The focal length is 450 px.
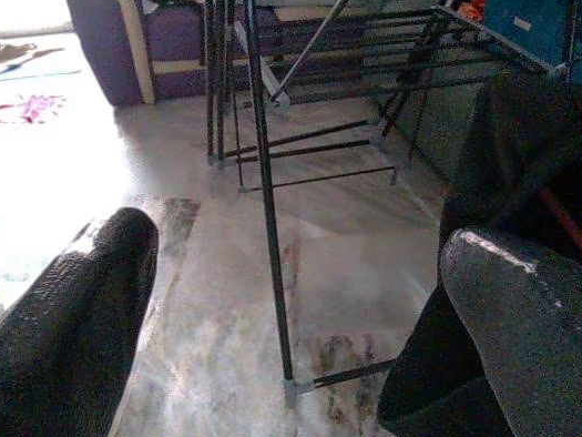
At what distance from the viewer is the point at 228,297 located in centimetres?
98.6

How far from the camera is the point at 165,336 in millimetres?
912

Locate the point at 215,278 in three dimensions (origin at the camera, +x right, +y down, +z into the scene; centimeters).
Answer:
(-17.0, 13.7, 102.2)

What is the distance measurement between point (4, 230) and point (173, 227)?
1.413 ft

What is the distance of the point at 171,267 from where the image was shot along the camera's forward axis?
1046mm

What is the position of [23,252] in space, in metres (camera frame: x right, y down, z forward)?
(-0.645, 0.082, 1.071)

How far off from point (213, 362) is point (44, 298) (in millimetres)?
859

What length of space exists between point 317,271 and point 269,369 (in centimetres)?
26.6

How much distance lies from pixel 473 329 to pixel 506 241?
20 millimetres

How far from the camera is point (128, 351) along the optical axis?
8.2 cm

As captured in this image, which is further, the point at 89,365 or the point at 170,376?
the point at 170,376

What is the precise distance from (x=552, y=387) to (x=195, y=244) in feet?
3.50

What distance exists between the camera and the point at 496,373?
8.5cm

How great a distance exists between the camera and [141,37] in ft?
4.62

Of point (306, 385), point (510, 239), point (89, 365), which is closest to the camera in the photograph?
point (89, 365)

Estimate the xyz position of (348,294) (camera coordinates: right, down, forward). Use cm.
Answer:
(12.6, 16.6, 99.9)

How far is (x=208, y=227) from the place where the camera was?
3.756ft

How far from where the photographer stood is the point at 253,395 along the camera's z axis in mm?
826

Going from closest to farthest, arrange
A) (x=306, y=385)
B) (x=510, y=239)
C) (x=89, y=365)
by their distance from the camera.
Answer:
(x=89, y=365), (x=510, y=239), (x=306, y=385)

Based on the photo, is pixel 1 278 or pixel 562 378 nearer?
pixel 562 378

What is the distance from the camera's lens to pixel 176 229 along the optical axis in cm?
114.1

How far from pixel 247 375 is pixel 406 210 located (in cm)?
60.8

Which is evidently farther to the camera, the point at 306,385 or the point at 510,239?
the point at 306,385
